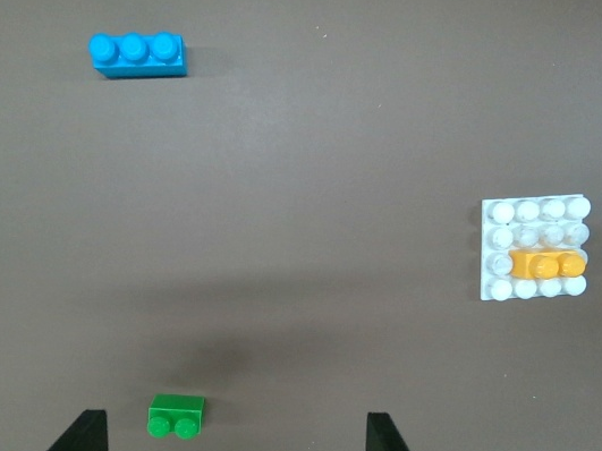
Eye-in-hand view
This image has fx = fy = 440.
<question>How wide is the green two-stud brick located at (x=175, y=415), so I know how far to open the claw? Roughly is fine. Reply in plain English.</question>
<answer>The real width of the green two-stud brick located at (x=175, y=415) is roughly 66 millimeters.</answer>
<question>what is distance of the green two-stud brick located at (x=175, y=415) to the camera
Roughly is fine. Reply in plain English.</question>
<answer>The distance from the camera to the green two-stud brick located at (x=175, y=415) comes out to 521 millimeters.</answer>
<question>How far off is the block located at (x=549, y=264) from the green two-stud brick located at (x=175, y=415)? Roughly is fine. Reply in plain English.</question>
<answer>The 3D distance between the green two-stud brick located at (x=175, y=415) and the block located at (x=549, y=264) comes to 468 millimeters.</answer>
